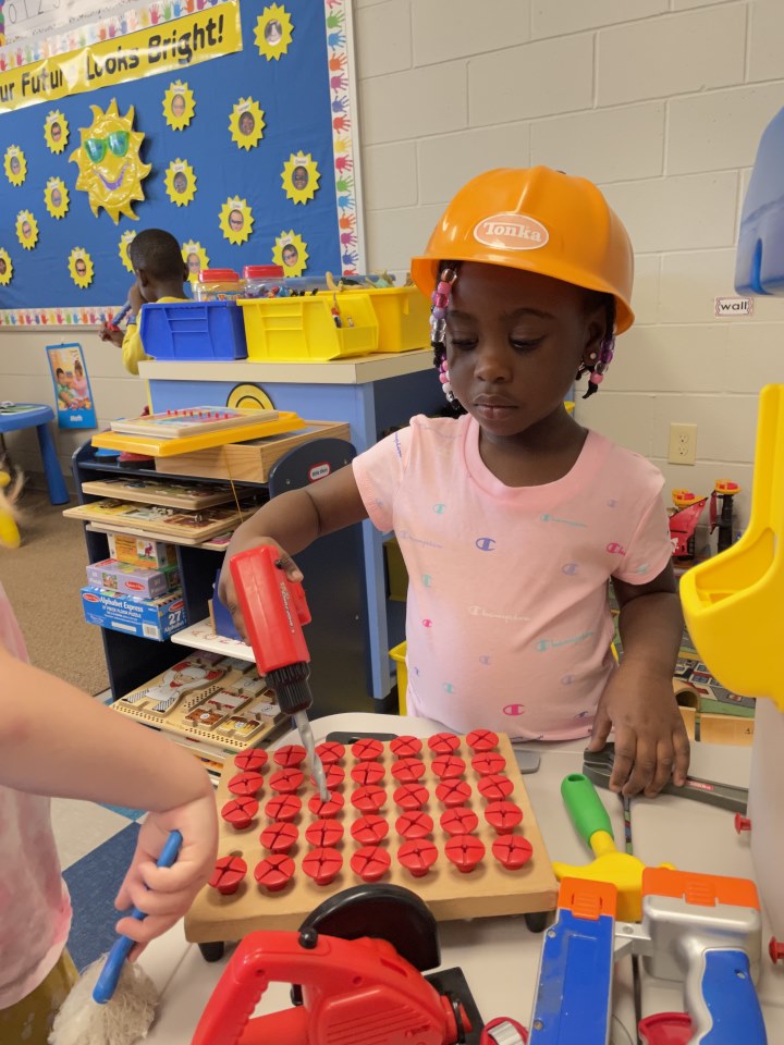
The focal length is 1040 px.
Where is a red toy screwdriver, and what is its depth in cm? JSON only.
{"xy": [278, 638], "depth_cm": 89.9}
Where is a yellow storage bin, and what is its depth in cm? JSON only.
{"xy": [308, 328], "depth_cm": 202.2}
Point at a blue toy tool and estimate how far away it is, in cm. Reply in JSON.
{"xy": [125, 942], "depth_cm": 70.6}
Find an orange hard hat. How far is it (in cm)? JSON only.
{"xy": [535, 234], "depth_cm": 95.0}
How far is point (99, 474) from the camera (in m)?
2.098
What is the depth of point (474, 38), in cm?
234.4
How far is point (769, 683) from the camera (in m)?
0.692
